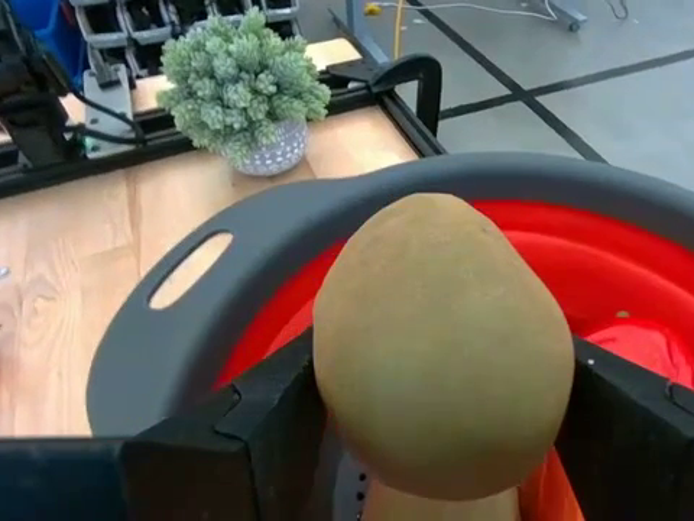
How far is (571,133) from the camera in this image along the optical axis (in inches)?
75.77

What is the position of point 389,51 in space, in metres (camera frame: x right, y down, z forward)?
(0.226, -1.087, 2.417)

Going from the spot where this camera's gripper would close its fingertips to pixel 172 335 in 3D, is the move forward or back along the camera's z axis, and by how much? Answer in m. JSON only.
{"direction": "forward", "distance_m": 0.019}

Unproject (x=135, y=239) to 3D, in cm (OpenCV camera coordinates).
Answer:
(-19.9, -2.0, 45.6)

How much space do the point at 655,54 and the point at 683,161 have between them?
90.8 centimetres

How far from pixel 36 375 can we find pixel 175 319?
0.314 meters

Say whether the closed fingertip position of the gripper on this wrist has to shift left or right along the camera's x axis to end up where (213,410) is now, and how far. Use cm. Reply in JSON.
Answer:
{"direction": "left", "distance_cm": 3.8}

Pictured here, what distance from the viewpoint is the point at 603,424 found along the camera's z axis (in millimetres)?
73

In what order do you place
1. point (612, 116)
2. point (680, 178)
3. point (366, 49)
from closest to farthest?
point (680, 178)
point (612, 116)
point (366, 49)

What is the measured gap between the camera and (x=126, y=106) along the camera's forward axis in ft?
1.833

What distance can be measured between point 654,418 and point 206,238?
0.130 m

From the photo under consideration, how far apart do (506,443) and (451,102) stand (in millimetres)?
2243

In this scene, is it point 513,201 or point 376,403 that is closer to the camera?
point 376,403

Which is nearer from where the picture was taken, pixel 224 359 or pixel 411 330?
pixel 411 330

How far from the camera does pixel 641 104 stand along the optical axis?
2.035 meters

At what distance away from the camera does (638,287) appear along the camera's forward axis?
0.161 meters

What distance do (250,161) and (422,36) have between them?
2.421 meters

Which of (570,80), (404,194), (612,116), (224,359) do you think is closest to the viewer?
(224,359)

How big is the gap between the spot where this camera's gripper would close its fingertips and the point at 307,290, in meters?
0.060

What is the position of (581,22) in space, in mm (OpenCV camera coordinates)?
(1318, -1335, 2507)

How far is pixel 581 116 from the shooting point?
2005 mm

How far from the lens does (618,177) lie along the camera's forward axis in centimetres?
15.6

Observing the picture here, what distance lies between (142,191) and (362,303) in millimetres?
481

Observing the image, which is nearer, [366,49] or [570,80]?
[570,80]

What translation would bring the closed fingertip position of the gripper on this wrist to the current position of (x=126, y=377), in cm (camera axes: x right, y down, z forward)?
(-7.4, 1.0, 1.3)

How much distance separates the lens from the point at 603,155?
5.986 feet

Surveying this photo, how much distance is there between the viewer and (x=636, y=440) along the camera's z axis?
0.064 m
